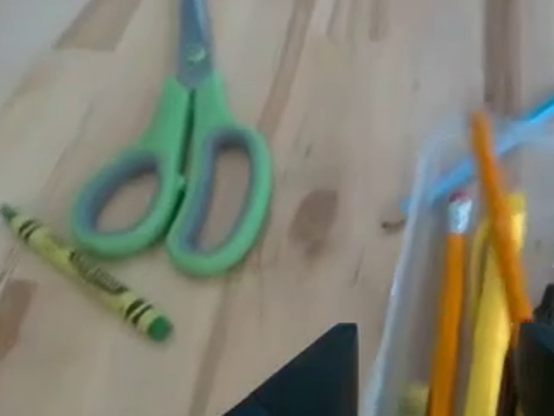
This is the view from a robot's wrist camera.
Estimate the camera's range to the spot at (69,45).
A. 16.4 cm
B. 30.8 cm
Answer: B. 30.8 cm
Depth reading at the spot at (290,9)?
A. 18.1 cm
B. 30.2 cm
Answer: B. 30.2 cm
What's the depth of the spot at (542,185) in this frame?
A. 13.4 cm
B. 34.3 cm
C. 54.8 cm
D. 21.5 cm
Answer: D. 21.5 cm
depth from camera for the spot at (477,171)
A. 22.4 cm
B. 10.3 cm
C. 4.7 cm
Answer: A. 22.4 cm
Tell me the distance from the viewpoint to the spot at (114,235).
A. 11.2 cm
B. 45.6 cm
C. 22.6 cm
D. 5.5 cm
Answer: C. 22.6 cm
Estimate the camera's range to the spot at (30,297).
A. 8.5 cm
B. 5.3 cm
C. 22.4 cm
D. 13.9 cm
Answer: C. 22.4 cm
What's the distance between the spot at (30,297) and the spot at (69,45)?
A. 28.8 cm
B. 14.1 cm
Answer: B. 14.1 cm
How far into the scene is the spot at (109,168), counting from the camera?
A. 50.3 cm
B. 24.9 cm
C. 101.4 cm
Answer: B. 24.9 cm
